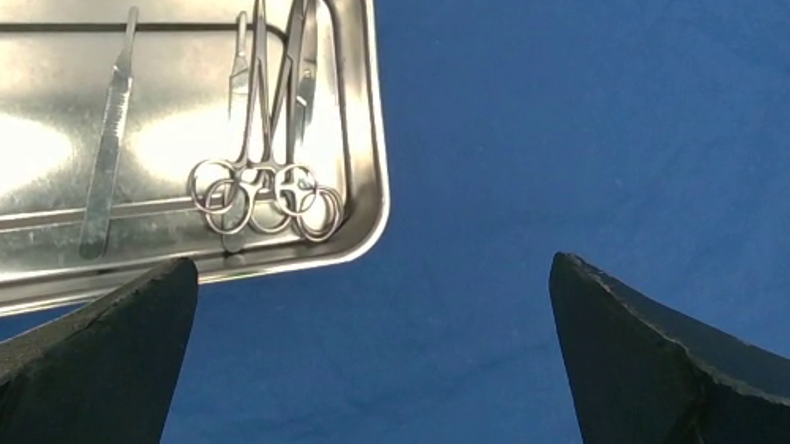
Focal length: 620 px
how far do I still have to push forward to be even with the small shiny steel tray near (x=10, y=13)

That'd be 163 millimetres.

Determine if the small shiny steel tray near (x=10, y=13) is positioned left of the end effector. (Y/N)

Y

